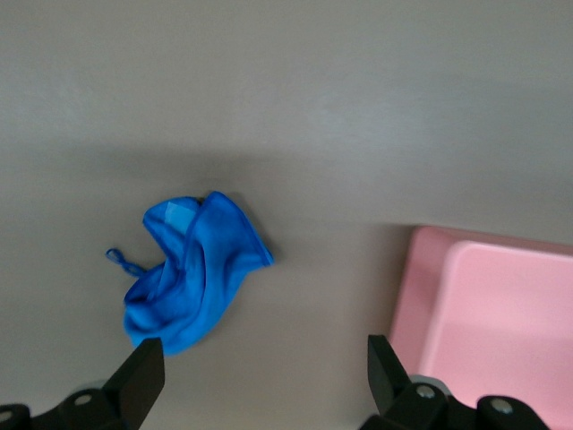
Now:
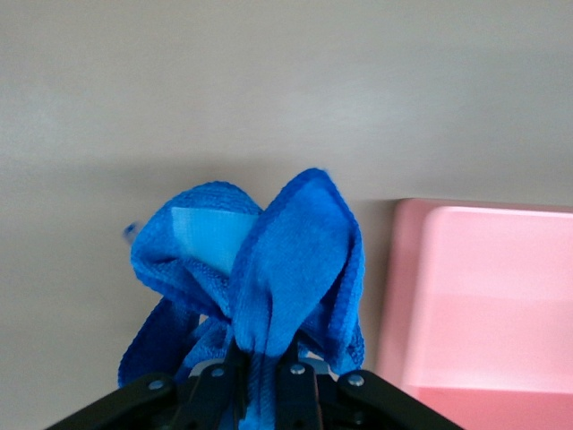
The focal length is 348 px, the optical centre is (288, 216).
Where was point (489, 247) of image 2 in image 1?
[500, 279]
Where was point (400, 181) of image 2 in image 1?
[419, 207]
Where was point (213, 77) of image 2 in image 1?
[241, 88]
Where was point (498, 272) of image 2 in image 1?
[507, 304]
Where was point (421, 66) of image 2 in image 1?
[449, 95]
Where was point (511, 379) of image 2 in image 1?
hidden
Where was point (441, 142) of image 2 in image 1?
[463, 172]
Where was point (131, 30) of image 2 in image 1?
[162, 34]
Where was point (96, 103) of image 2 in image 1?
[120, 104]
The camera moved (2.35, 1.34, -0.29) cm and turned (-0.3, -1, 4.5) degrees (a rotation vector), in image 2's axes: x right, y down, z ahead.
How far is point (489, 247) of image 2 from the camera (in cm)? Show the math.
Same point in image 1: (500, 279)
Lens distortion: small
With the camera's turn undone = (500, 279) rotated by (0.3, 1, -4.5) degrees = (513, 261)
Disparity in x = 513 − 489 = 24 px
Pixels from centre = 513 − 288 = 225 px
Depth = (focal length × move right − pixels from centre × move ahead) ÷ disparity = (348 × 2.35 − 225 × (-0.29)) ÷ 24 = (817.8 − (-65.25)) ÷ 24 = 883.05 ÷ 24 = 36.8 cm
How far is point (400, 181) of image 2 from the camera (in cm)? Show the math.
Same point in image 1: (419, 207)
Lens distortion: small
With the camera's turn undone = (419, 207) rotated by (0.3, 1, -4.5) degrees = (425, 195)
Disparity in x = 425 − 400 = 25 px
Pixels from centre = 425 − 288 = 137 px
Depth = (focal length × move right − pixels from centre × move ahead) ÷ disparity = (348 × 2.35 − 137 × (-0.29)) ÷ 25 = (817.8 − (-39.73)) ÷ 25 = 857.53 ÷ 25 = 34.3 cm
